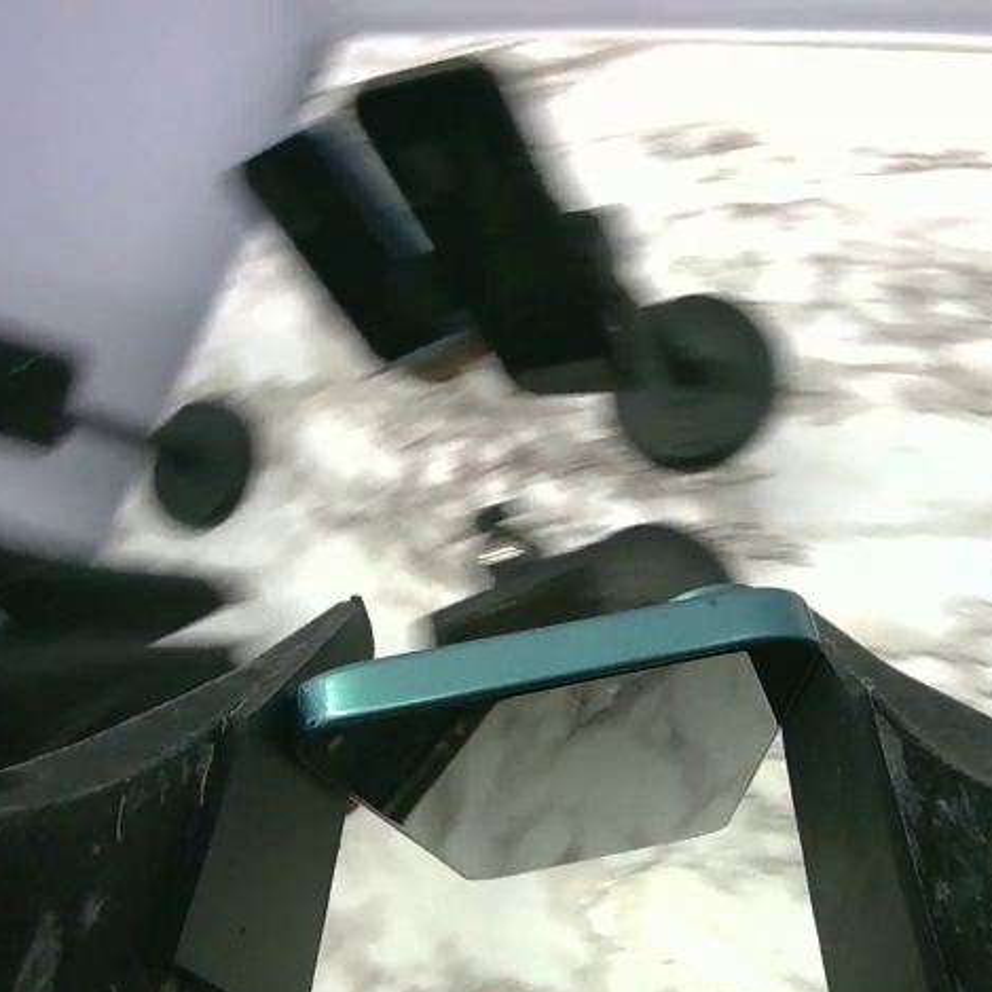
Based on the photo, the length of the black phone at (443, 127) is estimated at 5.6 inches.
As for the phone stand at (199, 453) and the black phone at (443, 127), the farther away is the phone stand.
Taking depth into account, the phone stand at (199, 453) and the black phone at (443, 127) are 18.3 inches apart.
